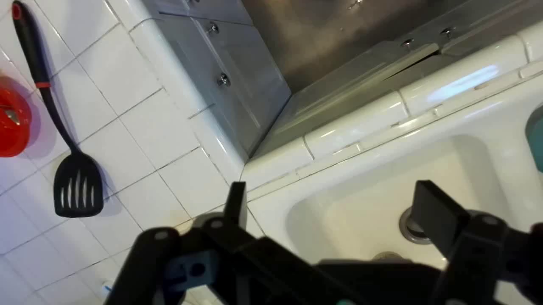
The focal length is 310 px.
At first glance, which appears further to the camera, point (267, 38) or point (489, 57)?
point (267, 38)

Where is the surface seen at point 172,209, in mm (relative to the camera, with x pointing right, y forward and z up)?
(-190, 583, -103)

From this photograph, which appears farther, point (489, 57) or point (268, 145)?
point (268, 145)

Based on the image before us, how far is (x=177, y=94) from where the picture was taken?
49.9 centimetres

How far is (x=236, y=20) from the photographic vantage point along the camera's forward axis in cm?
100.5

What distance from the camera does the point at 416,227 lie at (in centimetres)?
72.9

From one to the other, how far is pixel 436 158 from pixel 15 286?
1013 millimetres

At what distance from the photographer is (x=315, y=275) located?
8.1cm

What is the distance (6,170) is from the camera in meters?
0.62

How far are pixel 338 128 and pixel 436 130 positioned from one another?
0.464ft

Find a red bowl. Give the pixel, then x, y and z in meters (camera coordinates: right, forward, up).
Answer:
[13,141], at (-0.449, 0.538, 0.023)

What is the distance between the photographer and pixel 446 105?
446mm

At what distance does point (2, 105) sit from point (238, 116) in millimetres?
399

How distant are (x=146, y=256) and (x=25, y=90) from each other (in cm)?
61.2

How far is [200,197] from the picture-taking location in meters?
0.56

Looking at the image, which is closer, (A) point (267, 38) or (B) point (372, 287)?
(B) point (372, 287)

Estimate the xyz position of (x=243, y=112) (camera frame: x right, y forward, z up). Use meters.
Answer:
(-0.063, 0.650, 0.088)

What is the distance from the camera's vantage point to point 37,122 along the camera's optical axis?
22.15 inches

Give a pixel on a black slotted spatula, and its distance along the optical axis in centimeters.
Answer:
[78,164], 56.1 centimeters
